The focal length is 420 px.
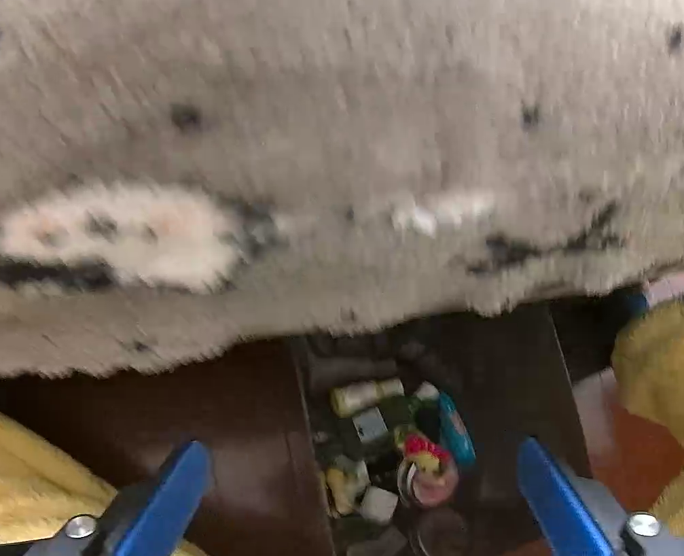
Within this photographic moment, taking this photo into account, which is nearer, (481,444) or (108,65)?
(108,65)

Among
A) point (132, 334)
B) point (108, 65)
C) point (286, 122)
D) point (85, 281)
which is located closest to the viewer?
point (108, 65)

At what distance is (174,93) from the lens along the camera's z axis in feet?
0.29

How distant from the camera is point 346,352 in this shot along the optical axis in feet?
1.53

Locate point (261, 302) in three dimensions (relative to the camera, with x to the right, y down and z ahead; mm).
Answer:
(-34, 10, 173)

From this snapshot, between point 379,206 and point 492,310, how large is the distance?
12.7cm

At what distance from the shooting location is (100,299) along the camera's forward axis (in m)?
0.14

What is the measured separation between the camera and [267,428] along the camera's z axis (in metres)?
0.43

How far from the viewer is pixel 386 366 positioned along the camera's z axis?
46.7cm

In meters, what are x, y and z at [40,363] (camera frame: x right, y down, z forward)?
(-0.153, 0.038, 0.167)

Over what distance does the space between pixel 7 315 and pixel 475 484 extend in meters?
0.45

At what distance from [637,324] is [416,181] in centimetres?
40.0

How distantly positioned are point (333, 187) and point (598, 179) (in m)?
0.11

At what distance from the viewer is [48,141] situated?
84 millimetres

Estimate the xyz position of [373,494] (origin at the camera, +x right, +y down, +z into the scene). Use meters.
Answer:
(0.032, 0.230, 0.404)

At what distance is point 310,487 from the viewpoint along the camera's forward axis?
405mm

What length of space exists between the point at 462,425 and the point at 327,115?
0.40 meters

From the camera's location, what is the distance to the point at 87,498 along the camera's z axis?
10.55 inches

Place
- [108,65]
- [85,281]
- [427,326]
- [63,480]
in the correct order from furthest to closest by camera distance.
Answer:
[427,326]
[63,480]
[85,281]
[108,65]

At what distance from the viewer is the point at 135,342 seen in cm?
17.0

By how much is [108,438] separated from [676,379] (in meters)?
0.60

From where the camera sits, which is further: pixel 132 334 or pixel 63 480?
pixel 63 480

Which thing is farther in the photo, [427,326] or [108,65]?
[427,326]
